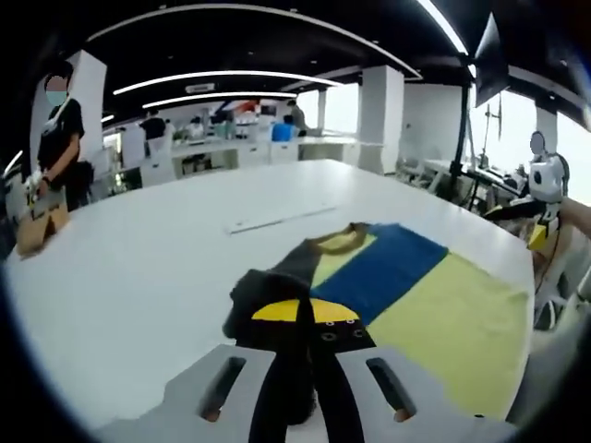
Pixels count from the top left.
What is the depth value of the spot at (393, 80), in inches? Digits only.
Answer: 129.5
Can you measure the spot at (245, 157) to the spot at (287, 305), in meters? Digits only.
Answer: 2.294
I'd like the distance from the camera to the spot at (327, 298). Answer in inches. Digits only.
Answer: 9.5
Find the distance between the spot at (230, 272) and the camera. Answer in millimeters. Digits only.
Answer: 287
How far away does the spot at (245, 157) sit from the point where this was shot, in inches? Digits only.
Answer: 85.1
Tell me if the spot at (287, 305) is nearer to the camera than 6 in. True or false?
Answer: true
